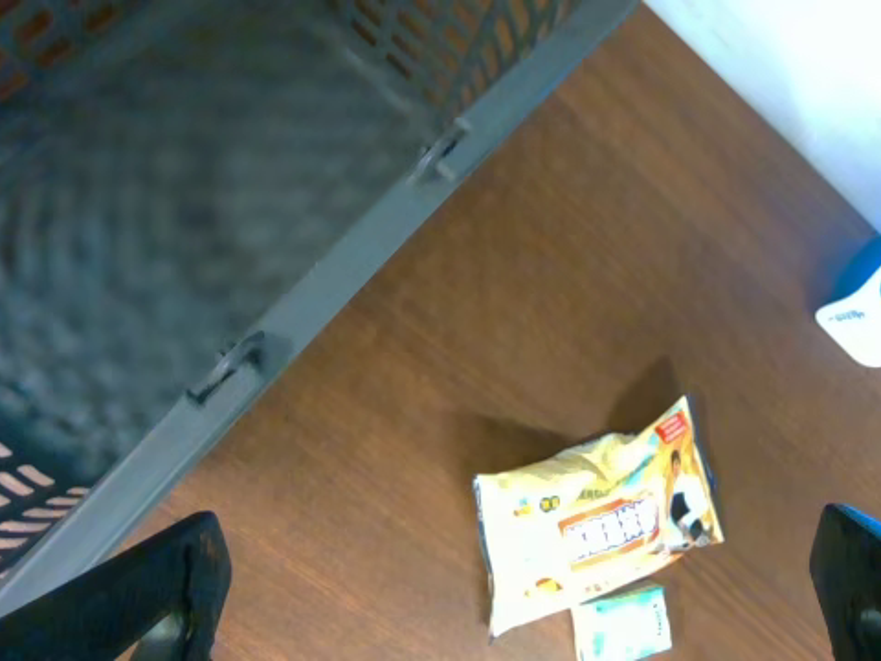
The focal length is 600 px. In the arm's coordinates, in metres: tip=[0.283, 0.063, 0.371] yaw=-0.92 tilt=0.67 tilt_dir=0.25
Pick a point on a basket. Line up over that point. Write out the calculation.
Basket: at (206, 149)
Where the gripper would land: (373, 449)
Gap right in the image ≈ -0.130 m
Gap up in the image ≈ 0.214 m
Image right, in the arm's axes = (cos(yaw), sin(yaw)) = (cos(-0.92), sin(-0.92)) = (0.606, -0.796)
Image up, in the arm's axes = (-sin(yaw), cos(yaw)) = (0.796, 0.606)
Move = gap right × image right + gap up × image up = -0.130 × (0.606, -0.796) + 0.214 × (0.796, 0.606) = (0.092, 0.233) m
Target = tip + move = (0.283, 0.063) + (0.092, 0.233) = (0.375, 0.296) m
Distance to move = √(0.092² + 0.233²) = 0.251 m
Already lined up (within 0.02 m)? 0.251 ≥ 0.02, so no
